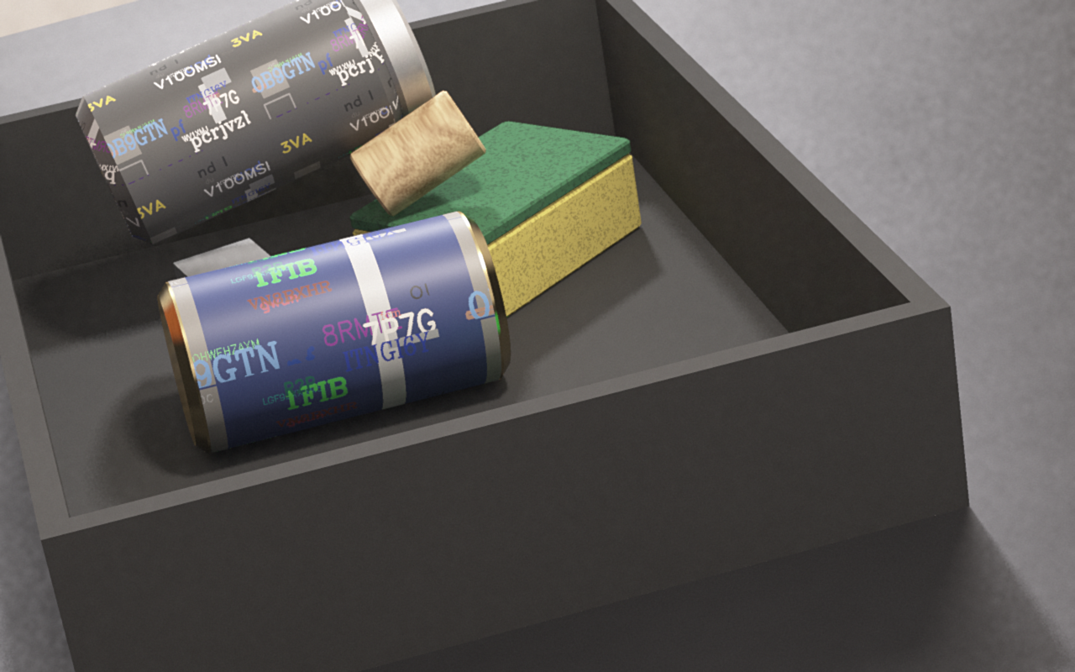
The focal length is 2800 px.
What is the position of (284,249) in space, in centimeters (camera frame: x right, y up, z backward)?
(-11.1, 3.8, -122.2)

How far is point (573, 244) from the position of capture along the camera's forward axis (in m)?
1.15

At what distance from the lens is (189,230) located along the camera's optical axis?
1.25m

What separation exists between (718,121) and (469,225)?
11.8 centimetres

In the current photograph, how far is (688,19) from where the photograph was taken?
142.1 centimetres

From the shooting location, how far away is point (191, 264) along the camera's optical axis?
1.14 metres

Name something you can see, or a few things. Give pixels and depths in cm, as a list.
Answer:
- cylinder (417,154): 111.2 cm
- can (335,331): 102.4 cm

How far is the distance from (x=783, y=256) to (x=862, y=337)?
0.503ft

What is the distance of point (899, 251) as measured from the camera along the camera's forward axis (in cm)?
113.2

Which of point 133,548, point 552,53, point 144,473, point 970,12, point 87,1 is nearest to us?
point 133,548

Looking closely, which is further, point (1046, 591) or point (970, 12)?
point (970, 12)

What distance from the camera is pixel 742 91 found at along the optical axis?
131.9 cm

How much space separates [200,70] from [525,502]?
29.4cm

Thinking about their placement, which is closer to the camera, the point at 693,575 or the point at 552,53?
the point at 693,575

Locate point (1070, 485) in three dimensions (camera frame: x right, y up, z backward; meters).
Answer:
(0.180, -0.051, -0.943)

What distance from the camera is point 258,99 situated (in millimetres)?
1103

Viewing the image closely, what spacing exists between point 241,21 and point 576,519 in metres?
0.69

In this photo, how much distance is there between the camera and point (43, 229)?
1231 mm
